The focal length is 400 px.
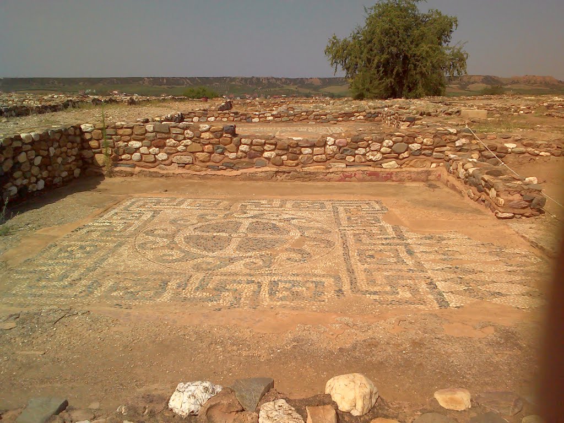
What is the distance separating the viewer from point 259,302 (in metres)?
3.36

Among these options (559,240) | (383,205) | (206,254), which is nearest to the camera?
(559,240)

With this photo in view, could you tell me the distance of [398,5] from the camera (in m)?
24.6

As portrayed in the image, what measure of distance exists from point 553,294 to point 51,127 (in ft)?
25.1

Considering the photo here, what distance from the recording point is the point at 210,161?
7.47 m

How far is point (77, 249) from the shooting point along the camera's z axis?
4316 millimetres

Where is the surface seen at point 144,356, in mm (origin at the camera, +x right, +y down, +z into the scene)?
(-946, 995, 2725)

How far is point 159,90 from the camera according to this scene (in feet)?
153

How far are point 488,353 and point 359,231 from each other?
94.1 inches

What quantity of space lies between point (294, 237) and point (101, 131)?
4846 millimetres

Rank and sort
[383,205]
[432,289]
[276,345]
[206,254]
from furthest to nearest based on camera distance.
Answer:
[383,205] → [206,254] → [432,289] → [276,345]

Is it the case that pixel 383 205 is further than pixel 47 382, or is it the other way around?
pixel 383 205

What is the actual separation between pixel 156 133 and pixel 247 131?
5.69 m

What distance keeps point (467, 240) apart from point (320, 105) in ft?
51.7

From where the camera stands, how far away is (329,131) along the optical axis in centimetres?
1306

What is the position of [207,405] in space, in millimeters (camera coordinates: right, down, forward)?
(-404, 1052, 2145)

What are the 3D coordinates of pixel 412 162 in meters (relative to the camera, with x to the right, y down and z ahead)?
(2.44, -0.91, 7.39)

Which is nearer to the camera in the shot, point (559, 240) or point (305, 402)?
point (559, 240)

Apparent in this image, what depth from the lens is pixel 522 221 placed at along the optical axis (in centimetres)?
508

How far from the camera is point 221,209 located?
576cm

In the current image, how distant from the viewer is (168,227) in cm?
504

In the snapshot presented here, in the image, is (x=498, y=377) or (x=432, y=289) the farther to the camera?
(x=432, y=289)

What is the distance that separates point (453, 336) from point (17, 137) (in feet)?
20.7
